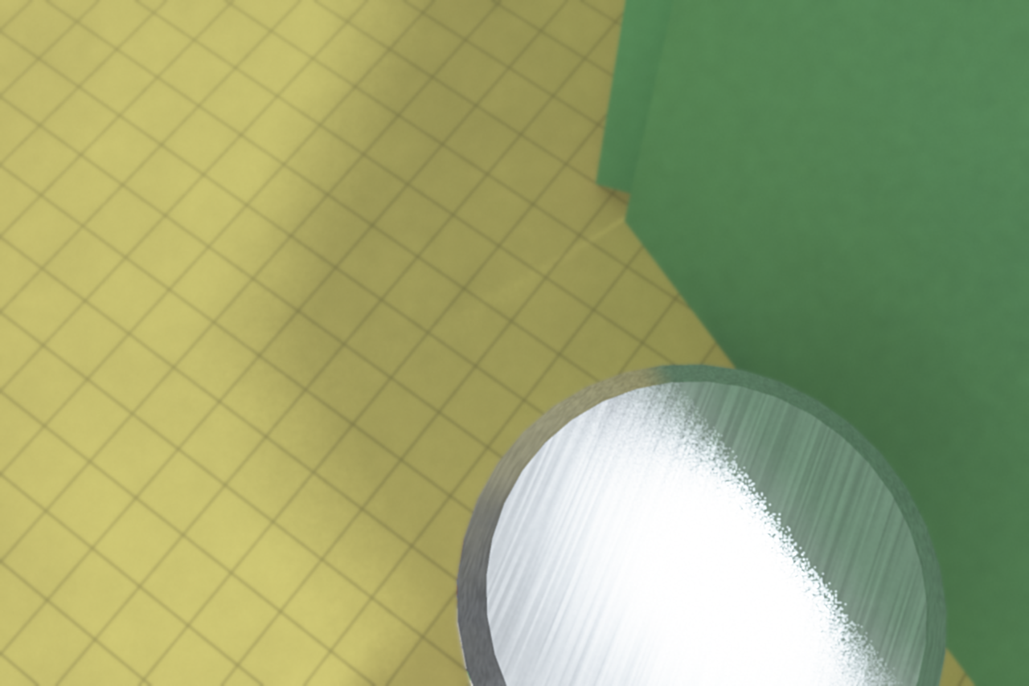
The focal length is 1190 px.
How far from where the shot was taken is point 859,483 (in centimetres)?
16.2

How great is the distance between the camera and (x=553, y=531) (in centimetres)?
15.9

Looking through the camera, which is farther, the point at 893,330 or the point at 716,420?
the point at 893,330

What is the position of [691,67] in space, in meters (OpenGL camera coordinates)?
(0.035, 0.054, -0.231)

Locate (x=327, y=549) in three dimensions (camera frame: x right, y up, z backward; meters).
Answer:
(-0.044, -0.049, -0.280)

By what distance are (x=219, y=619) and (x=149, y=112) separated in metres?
0.138

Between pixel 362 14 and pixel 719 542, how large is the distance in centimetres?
22.1

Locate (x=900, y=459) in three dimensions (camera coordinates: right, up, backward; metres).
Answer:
(0.079, -0.024, -0.242)

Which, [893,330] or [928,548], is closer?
[928,548]

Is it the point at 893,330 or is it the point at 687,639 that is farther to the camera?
the point at 893,330

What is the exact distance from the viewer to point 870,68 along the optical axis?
0.592ft

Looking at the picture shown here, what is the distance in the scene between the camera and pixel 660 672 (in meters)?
0.153

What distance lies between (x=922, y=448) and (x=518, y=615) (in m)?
0.111

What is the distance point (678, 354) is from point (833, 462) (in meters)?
0.136

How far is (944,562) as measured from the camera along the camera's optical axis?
25.0cm

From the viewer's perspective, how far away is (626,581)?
6.16 inches

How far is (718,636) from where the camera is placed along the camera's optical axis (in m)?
0.154

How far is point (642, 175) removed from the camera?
0.928ft

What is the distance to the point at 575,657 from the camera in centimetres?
15.3

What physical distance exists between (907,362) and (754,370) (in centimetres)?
6.9

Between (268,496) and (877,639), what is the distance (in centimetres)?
16.7
